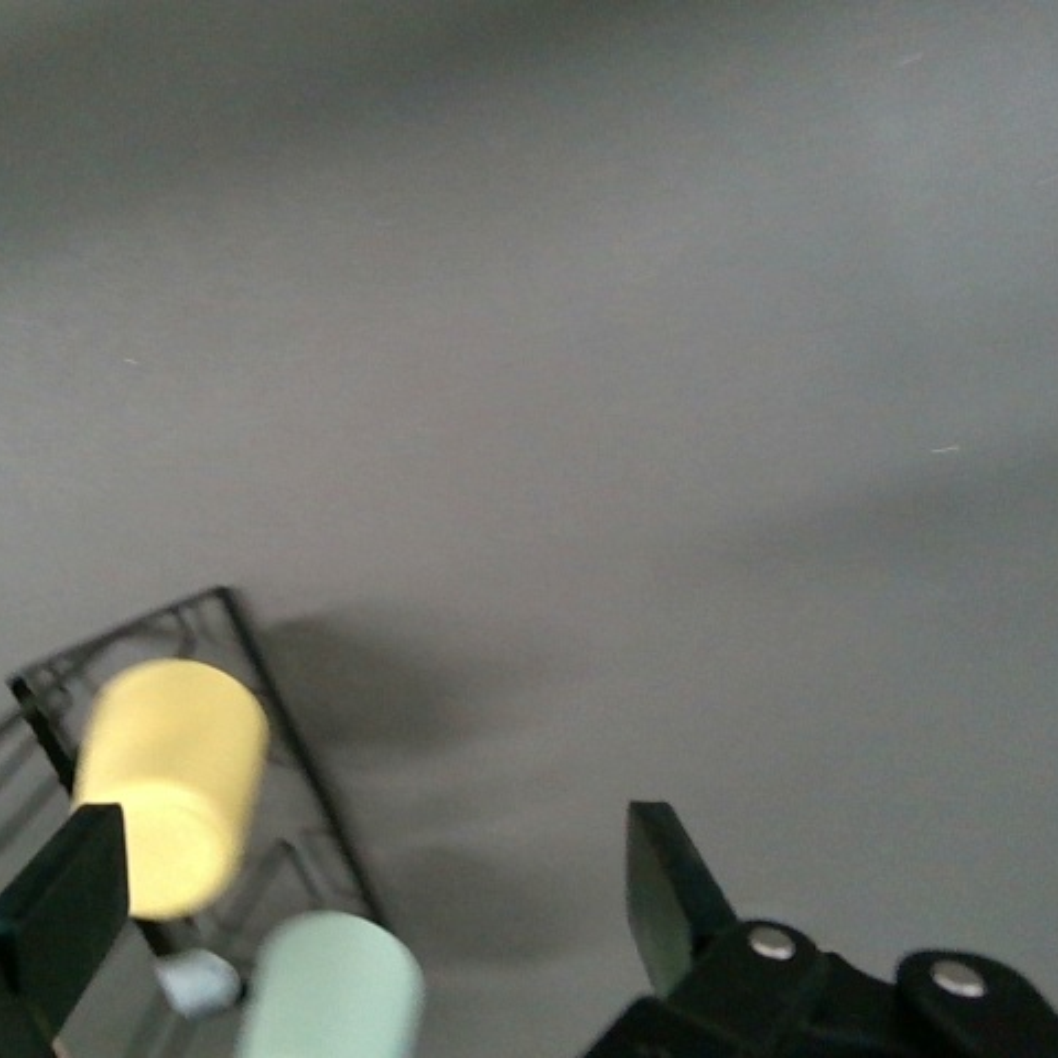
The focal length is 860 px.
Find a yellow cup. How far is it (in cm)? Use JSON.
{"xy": [170, 781], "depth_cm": 30.3}
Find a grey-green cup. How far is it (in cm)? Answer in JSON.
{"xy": [338, 995], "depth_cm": 35.1}
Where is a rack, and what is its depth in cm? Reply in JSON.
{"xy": [135, 644], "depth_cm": 45.2}
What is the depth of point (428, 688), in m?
0.445
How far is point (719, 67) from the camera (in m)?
0.366
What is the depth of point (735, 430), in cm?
40.1
